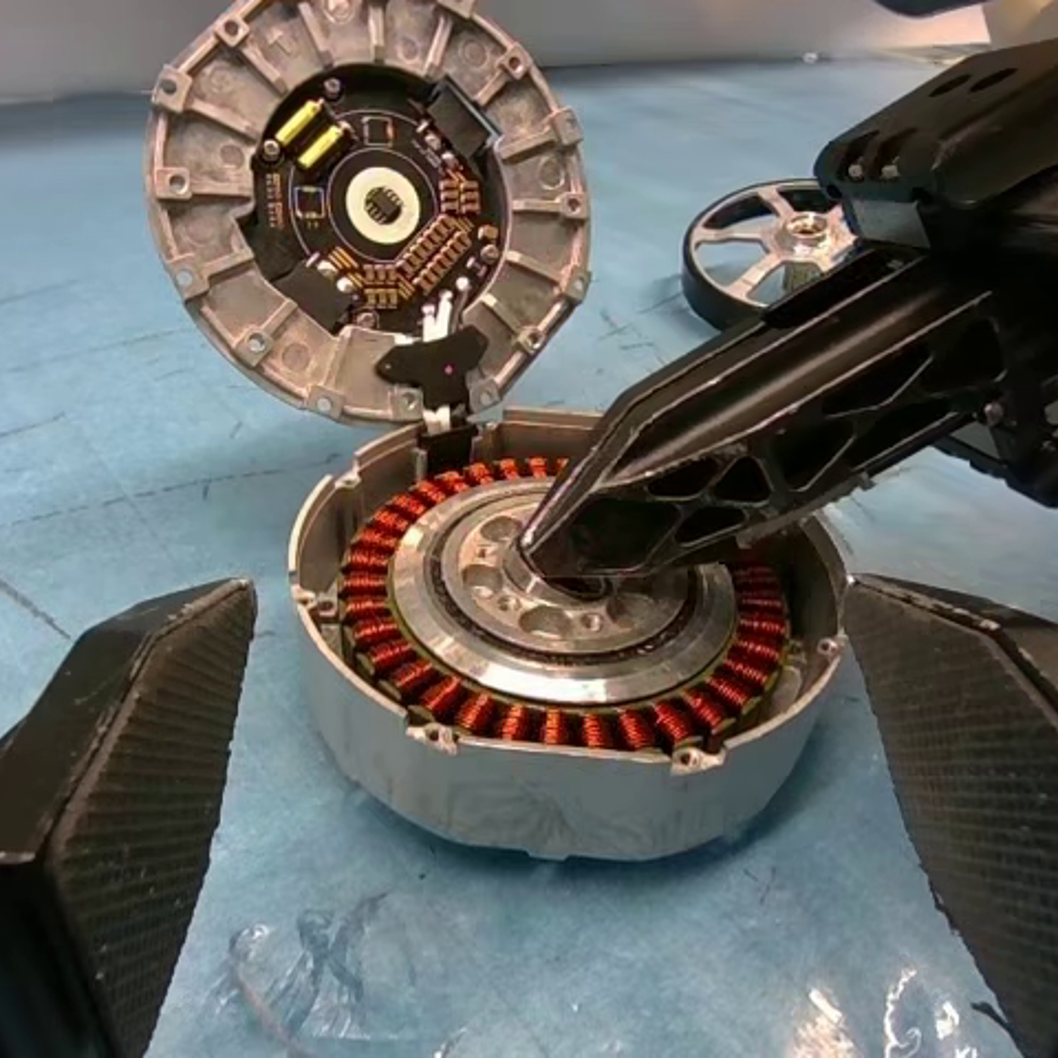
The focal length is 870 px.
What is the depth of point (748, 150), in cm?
46.8
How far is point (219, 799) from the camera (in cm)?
9.3
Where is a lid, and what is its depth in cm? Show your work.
Location: (366, 166)
Opposite edges: (150, 211), (587, 211)
Apparent span = 587 - 150 = 437 px
Real span: about 8.9 cm
Depth = focal length * real span / apparent span = 870 * 8.9 / 437 = 17.7 cm
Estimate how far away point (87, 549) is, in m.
0.192
